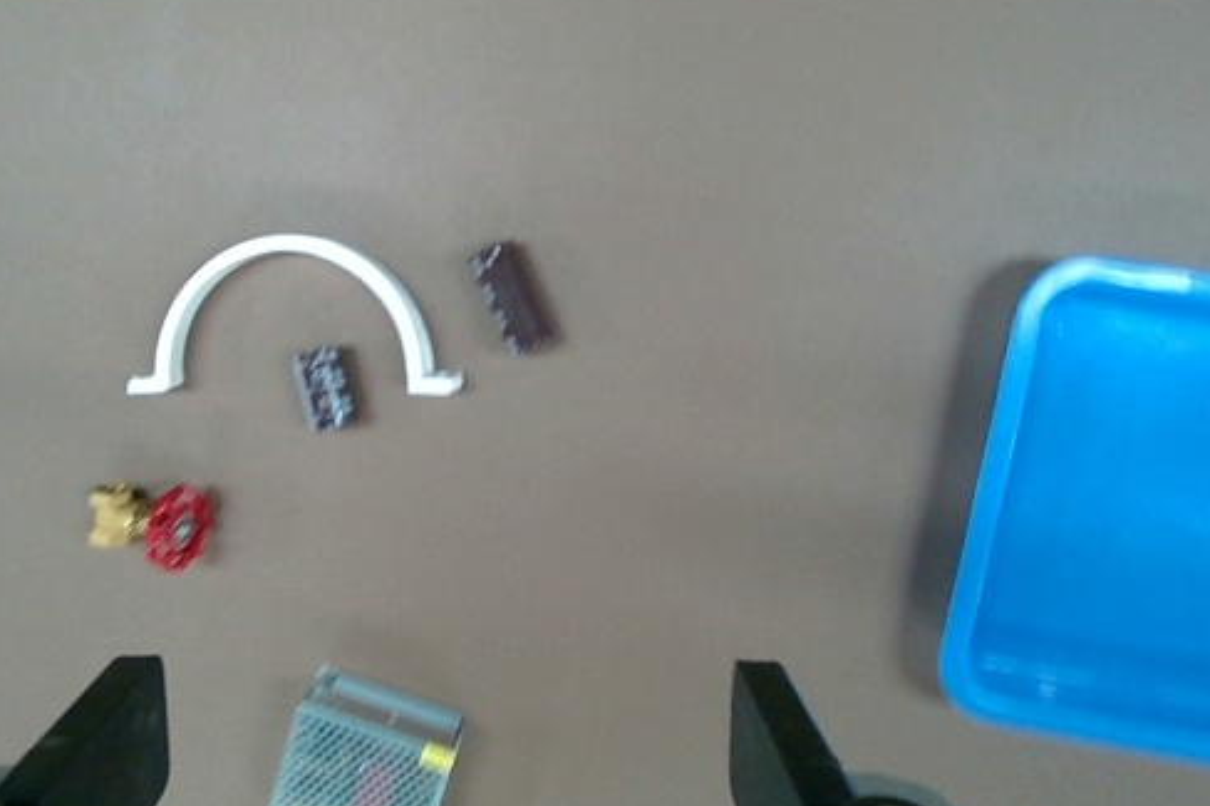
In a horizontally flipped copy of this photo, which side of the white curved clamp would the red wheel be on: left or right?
right
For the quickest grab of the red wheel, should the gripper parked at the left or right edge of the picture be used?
left
